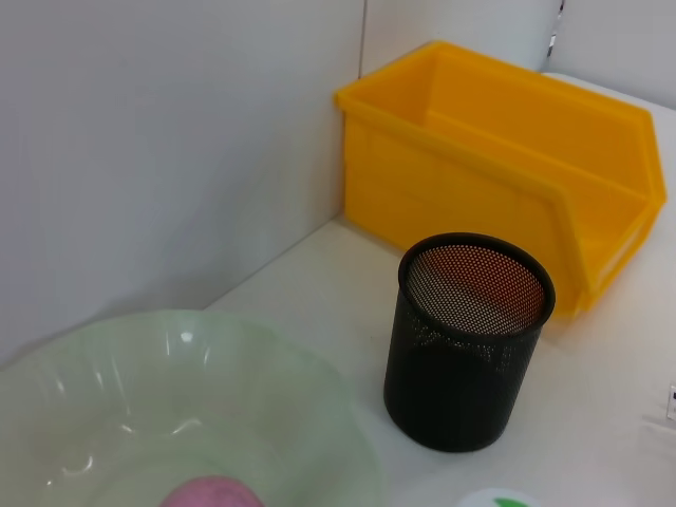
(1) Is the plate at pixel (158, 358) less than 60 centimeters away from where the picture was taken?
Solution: yes
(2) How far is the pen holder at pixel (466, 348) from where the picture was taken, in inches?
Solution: From the viewpoint of this photo, the pen holder at pixel (466, 348) is 12.7 inches away.
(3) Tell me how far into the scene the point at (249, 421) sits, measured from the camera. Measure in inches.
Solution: The z-distance from the camera to the point at (249, 421) is 14.9 inches.
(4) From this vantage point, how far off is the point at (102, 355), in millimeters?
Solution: Along the camera's viewing axis, the point at (102, 355) is 364 millimeters out.
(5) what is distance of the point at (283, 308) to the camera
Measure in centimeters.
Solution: The point at (283, 308) lies at roughly 46.7 centimeters from the camera.
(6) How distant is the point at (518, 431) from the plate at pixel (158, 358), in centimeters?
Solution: Going straight from the plate at pixel (158, 358) to the point at (518, 431) covers 22.0 centimeters.
